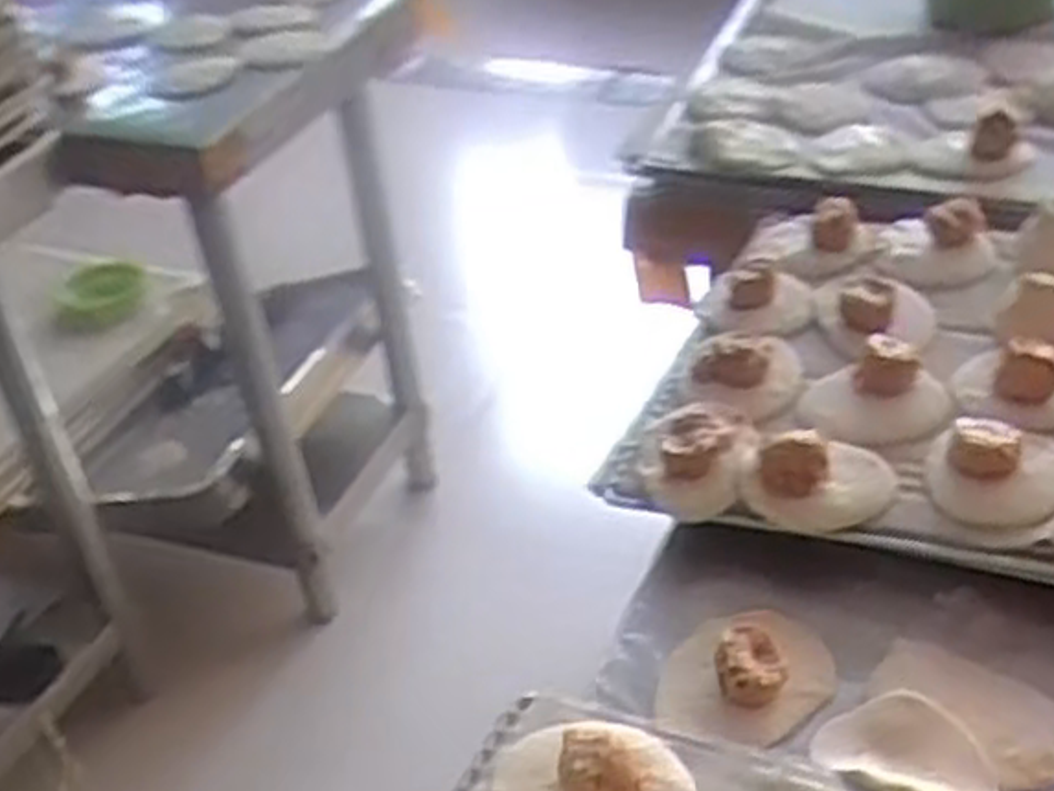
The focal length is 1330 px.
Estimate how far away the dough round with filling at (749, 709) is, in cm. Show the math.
Opposite edges: (658, 680), (837, 680)
Real size ≈ 9.8 cm
Apparent size = 837 - 658 = 179 px
Distance from the camera = focal length × real size / apparent size = 1330 × 9.8 / 179 = 72.8 cm
